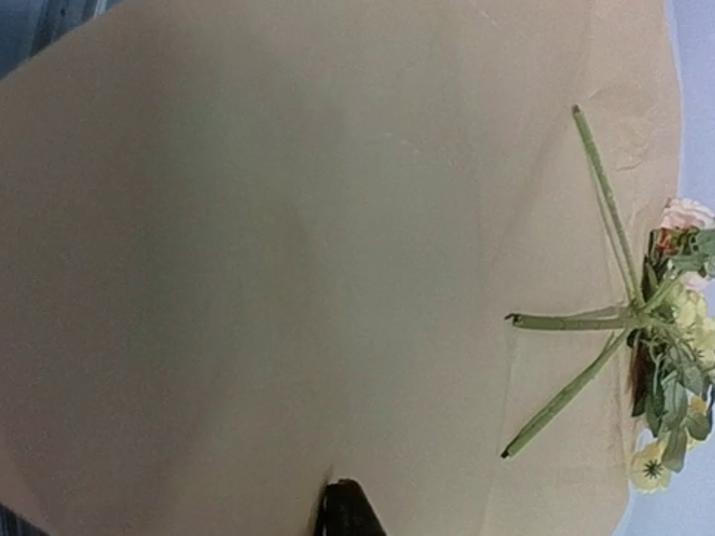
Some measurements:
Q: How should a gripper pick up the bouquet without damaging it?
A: It should grip the stems gently where they come together and avoid squeezing the petals.
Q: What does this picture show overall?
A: A bunch of flowers with green stems lies at the right edge of a large sheet of brown paper, with a dark gripper tip showing at the bottom.
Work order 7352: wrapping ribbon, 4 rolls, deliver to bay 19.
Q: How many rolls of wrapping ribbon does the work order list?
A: The work order lists 4 rolls of wrapping ribbon.
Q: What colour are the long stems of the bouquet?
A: The stems are green.
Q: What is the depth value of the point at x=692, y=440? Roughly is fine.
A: 38 cm
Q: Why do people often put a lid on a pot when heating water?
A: A lid traps heat and steam, so the water boils faster.
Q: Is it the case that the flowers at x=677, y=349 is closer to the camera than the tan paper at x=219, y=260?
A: No
